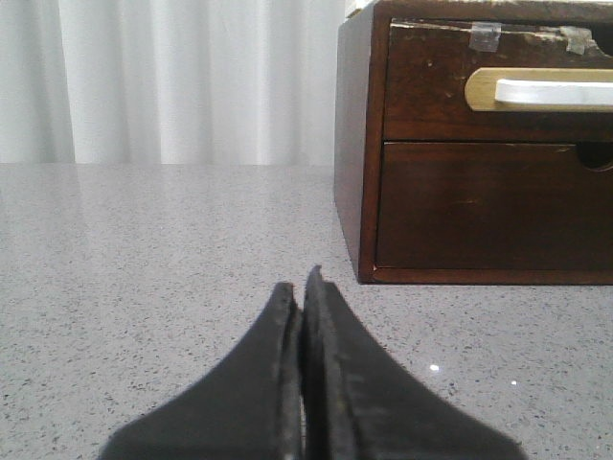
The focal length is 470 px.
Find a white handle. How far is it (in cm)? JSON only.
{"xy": [511, 91], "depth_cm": 30.9}
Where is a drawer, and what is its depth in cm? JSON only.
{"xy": [484, 205], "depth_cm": 35.7}
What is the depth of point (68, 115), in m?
0.77
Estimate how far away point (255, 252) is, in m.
0.44
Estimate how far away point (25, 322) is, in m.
0.32
